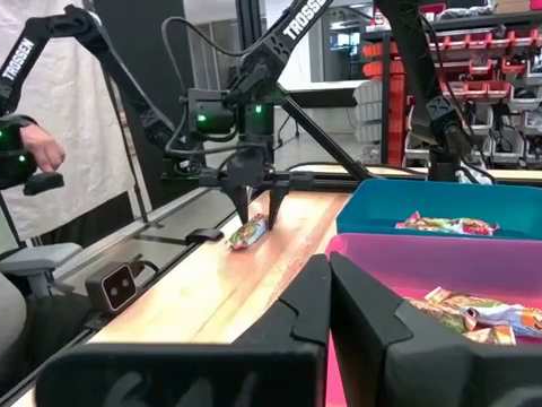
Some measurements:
the spot at pixel column 496, row 44 observed depth (cm) = 178.8
Euclidean distance the spot at pixel column 89, row 278 to the spot at pixel column 339, row 188 (cm) = 47.9
point-to-point distance the spot at pixel column 378, row 137–the spot at pixel column 490, row 241 (cm) = 240.3
the spot at pixel column 89, row 278 depth value (cm) = 41.7
the spot at pixel column 490, row 241 depth value (cm) = 36.7
